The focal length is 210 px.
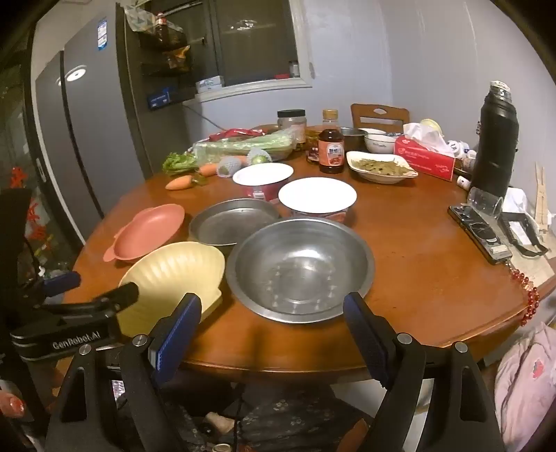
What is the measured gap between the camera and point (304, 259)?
0.846 ft

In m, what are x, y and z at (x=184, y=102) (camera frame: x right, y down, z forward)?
(-0.656, -0.987, 1.244)

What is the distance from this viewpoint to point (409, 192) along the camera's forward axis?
385 millimetres

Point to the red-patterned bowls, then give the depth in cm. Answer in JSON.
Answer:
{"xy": [262, 174], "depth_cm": 39.4}

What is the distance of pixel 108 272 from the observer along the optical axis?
278 mm

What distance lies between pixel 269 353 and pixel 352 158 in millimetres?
483

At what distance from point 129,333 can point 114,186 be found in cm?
114.7

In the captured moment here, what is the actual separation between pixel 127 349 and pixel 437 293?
28.5cm

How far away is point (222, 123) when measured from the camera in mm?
1368

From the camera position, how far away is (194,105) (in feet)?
4.15

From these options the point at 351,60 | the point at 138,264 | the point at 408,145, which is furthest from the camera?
the point at 351,60

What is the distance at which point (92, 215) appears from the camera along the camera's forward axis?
106.7 centimetres

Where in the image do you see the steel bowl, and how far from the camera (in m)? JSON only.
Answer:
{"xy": [299, 268], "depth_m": 0.252}

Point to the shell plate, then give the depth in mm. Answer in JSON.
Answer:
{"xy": [174, 275], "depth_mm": 252}

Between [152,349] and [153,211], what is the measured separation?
375 millimetres

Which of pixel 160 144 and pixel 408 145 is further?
pixel 160 144

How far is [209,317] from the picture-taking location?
0.21 meters

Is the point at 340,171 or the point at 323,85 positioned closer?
the point at 340,171

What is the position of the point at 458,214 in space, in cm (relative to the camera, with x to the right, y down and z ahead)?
(34.4, -4.4, 28.9)

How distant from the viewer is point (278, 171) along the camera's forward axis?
393 mm
